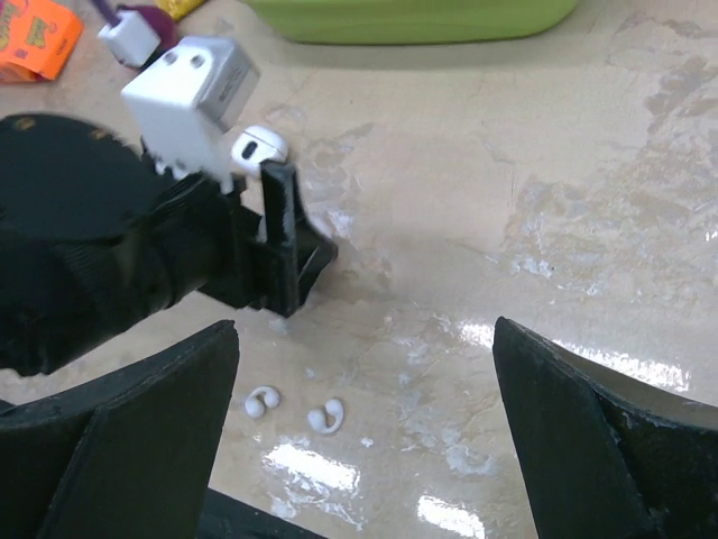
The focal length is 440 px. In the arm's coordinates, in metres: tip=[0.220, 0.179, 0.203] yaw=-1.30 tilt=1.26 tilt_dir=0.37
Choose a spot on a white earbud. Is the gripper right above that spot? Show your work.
White earbud: at (255, 409)
Where the gripper would land: (446, 390)
Gap right in the image ~ -0.147 m
Gap up in the image ~ -0.011 m
Image right, in the arm's axes = (cos(yaw), sin(yaw)) = (cos(-1.30), sin(-1.30)) = (0.267, -0.964)
Image up, in the arm's axes = (-sin(yaw), cos(yaw)) = (0.964, 0.267)
Move = gap right * image right + gap up * image up = -0.147 * (0.267, -0.964) + (-0.011) * (0.964, 0.267) = (-0.050, 0.139) m
Target = tip + move = (0.220, 0.179) + (-0.050, 0.139) = (0.170, 0.318) m
Distance to move = sqrt((-0.050)**2 + 0.139**2) = 0.148 m
Lined up (within 0.02 m)? 0.148 >= 0.02, so no
